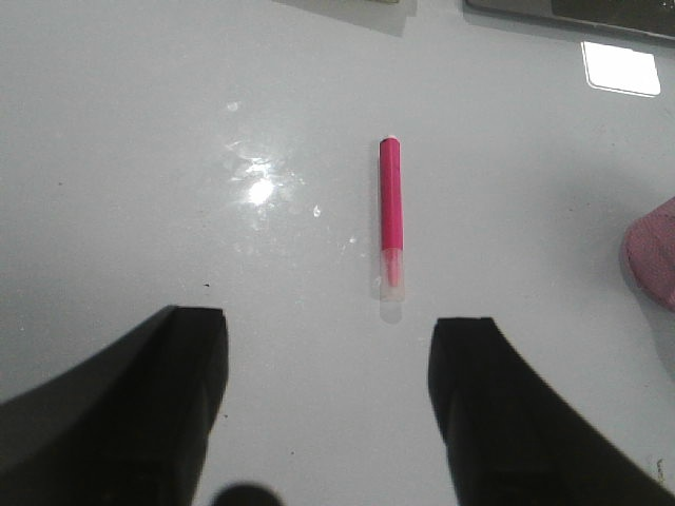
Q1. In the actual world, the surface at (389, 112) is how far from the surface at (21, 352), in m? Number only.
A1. 0.31

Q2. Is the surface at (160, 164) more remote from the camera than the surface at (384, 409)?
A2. yes

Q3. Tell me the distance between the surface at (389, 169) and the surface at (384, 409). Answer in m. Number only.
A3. 0.17

